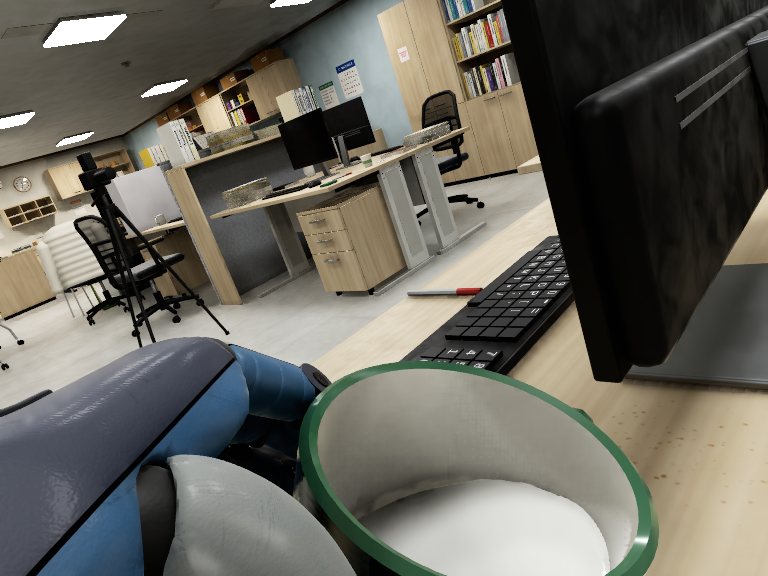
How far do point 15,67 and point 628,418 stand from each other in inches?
240.58

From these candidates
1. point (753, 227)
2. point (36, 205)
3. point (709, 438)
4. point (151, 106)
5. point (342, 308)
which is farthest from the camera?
point (36, 205)

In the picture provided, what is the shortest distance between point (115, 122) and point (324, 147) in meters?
8.116

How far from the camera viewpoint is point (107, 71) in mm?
6277

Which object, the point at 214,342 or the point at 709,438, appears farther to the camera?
the point at 709,438

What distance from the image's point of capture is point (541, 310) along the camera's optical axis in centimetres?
60.0

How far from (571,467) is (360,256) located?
3228mm

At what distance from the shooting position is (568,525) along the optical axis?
140 mm

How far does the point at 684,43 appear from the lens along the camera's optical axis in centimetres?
35.2

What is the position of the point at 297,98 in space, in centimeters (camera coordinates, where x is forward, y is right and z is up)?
(479.1, -74.2, 162.5)

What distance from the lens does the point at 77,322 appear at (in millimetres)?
6103

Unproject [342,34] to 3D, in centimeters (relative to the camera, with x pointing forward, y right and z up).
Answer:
(701.8, -52.1, 318.3)

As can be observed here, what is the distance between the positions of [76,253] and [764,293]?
588.7 cm

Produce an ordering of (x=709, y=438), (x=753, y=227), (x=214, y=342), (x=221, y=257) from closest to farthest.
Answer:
(x=214, y=342) → (x=709, y=438) → (x=753, y=227) → (x=221, y=257)

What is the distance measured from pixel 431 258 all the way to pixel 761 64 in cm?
334.4

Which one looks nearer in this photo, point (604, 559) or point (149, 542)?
point (149, 542)

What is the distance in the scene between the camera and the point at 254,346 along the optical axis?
3269mm

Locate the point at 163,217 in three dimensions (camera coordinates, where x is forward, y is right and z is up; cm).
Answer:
(510.6, -201.4, 64.4)

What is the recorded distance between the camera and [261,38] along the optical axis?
7369 mm

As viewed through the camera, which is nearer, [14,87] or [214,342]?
[214,342]

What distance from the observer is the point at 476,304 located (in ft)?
2.247

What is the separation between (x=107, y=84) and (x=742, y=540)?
26.218ft

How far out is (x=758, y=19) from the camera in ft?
1.395
